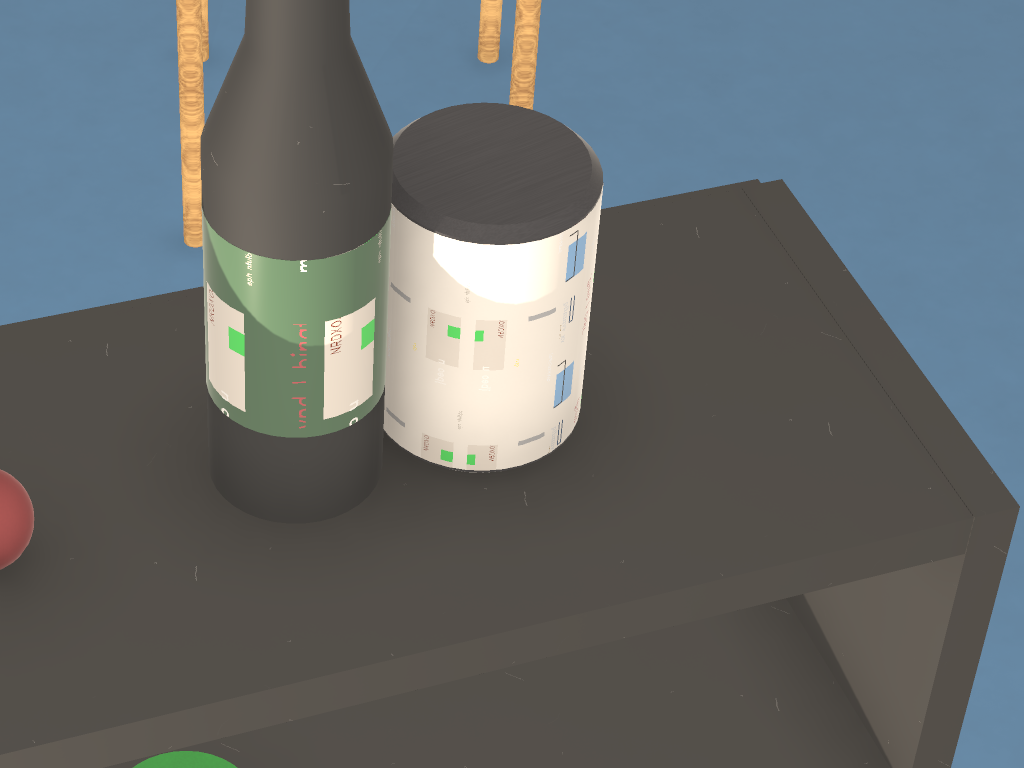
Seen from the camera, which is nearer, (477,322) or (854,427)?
(477,322)

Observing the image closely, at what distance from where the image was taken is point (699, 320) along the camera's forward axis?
0.976m

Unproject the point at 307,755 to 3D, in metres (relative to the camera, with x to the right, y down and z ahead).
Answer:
(-0.078, 0.142, 1.002)

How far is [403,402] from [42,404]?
0.131 m

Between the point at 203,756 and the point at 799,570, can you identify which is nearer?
the point at 799,570

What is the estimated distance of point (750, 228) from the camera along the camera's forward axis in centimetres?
101.9

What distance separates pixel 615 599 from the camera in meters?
0.867

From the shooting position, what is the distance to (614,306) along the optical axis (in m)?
0.979

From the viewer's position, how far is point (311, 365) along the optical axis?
838 millimetres

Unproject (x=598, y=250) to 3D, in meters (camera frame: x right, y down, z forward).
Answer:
(0.033, -0.051, 1.003)

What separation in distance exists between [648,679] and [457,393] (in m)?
0.211

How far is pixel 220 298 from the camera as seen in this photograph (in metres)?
0.832

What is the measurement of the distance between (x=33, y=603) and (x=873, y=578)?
0.326m

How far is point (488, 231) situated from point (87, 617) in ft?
0.592

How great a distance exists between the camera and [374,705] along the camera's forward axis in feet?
3.356

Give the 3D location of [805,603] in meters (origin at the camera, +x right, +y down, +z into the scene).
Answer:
(0.119, 0.089, 1.061)

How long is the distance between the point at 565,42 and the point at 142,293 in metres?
0.750

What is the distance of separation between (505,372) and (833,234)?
2385mm

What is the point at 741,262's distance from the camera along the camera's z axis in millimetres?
1003

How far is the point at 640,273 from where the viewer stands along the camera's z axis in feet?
3.263

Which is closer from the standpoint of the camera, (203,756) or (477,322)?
(477,322)
